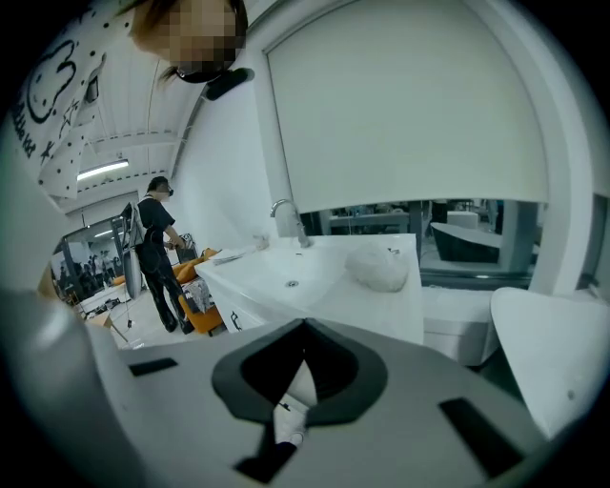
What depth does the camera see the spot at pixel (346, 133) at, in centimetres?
65.6 cm

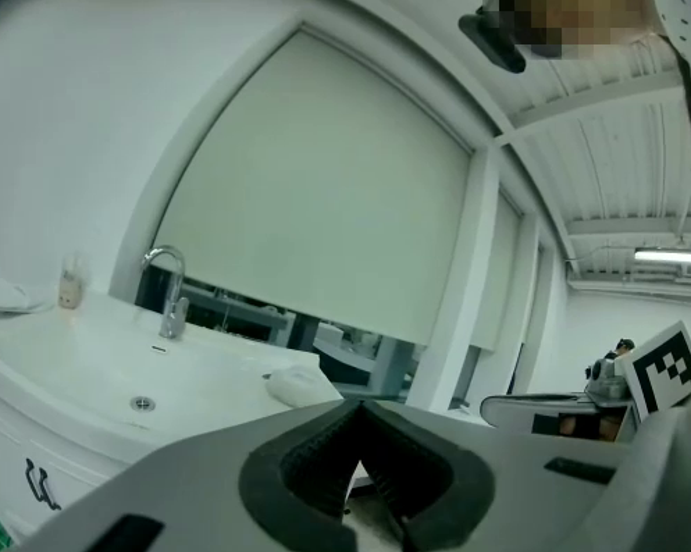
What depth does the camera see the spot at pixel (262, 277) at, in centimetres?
85.6 cm

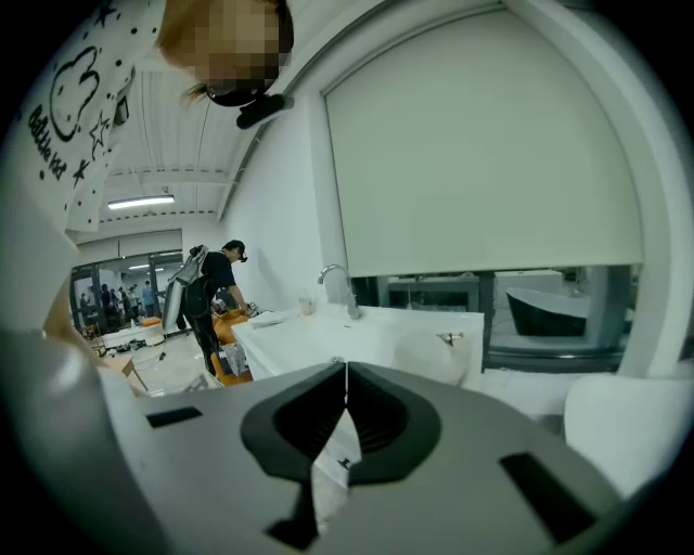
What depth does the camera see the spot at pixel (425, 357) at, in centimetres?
31.1 cm

